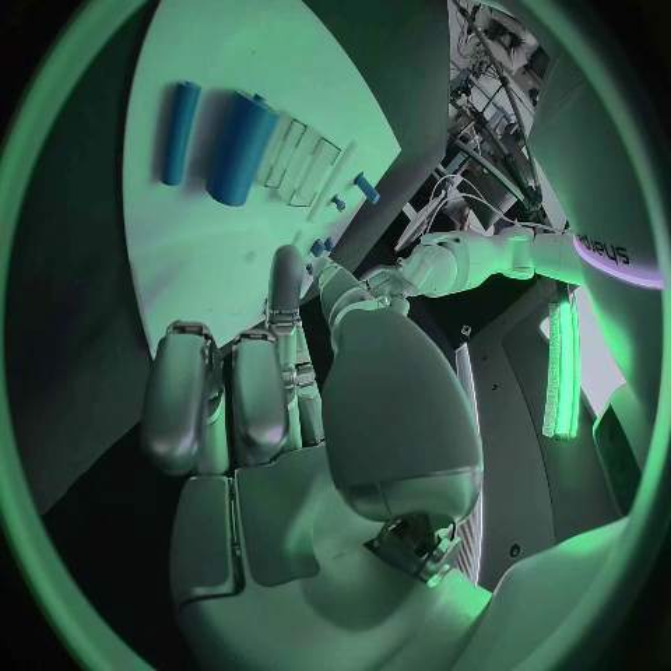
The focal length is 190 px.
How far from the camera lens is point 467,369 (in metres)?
2.27

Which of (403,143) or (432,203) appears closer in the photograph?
(403,143)

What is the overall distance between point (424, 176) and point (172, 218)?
0.68m

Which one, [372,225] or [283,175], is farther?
[372,225]

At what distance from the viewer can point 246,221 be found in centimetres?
16.5

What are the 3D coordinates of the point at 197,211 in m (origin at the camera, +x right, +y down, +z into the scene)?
(-0.104, -0.078, 0.113)

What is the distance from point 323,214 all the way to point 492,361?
275.7 centimetres

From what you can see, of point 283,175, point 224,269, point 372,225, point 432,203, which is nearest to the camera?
point 283,175

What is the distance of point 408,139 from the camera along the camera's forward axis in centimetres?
25.4

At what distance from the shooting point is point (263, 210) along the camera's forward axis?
17.2cm

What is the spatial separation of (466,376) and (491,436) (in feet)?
3.07

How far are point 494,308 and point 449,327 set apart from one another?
0.79 metres

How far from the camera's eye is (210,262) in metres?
0.16

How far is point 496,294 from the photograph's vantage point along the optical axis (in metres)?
2.16

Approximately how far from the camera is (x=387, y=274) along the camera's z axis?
38.6 centimetres

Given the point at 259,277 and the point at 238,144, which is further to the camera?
the point at 259,277

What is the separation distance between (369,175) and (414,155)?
0.18 m

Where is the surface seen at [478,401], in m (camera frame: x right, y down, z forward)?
(1.775, 0.642, 1.793)

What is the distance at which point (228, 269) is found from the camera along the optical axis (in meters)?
0.19

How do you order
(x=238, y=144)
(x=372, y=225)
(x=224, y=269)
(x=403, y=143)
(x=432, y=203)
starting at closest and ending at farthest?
(x=238, y=144) → (x=224, y=269) → (x=403, y=143) → (x=372, y=225) → (x=432, y=203)

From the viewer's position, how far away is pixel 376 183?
1.009ft

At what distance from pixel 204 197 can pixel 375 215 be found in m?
0.46

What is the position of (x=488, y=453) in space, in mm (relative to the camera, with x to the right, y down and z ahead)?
(1548, 932, 1320)
